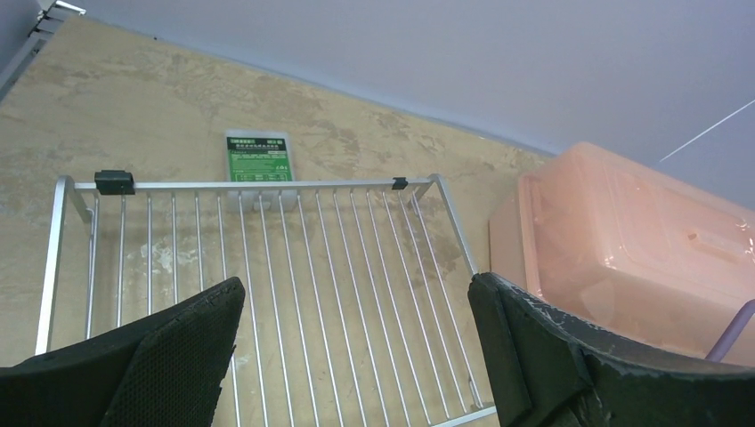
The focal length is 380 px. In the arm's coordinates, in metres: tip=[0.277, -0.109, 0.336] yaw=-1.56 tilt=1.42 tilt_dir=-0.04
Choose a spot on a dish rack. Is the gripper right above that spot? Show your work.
Dish rack: pixel (354, 356)
Going straight down, the gripper lands at: (263, 397)
Offset right in the image ≈ 0.098 m
Offset up in the image ≈ 0.052 m
Image right, in the arm's axes = (cos(yaw), sin(yaw)) = (cos(-1.56), sin(-1.56)) = (0.011, -1.000)
Image up, in the arm's axes = (-sin(yaw), cos(yaw)) = (1.000, 0.011)
Move = offset right × image right + offset up × image up = 0.098 × (0.011, -1.000) + 0.052 × (1.000, 0.011) = (0.053, -0.097) m
Target = tip + move = (0.277, -0.109) + (0.053, -0.097) = (0.330, -0.206) m
Distance to move = √(0.053² + (-0.097)²) = 0.111 m
Lined up (within 0.02 m)? 0.111 ≥ 0.02, so no
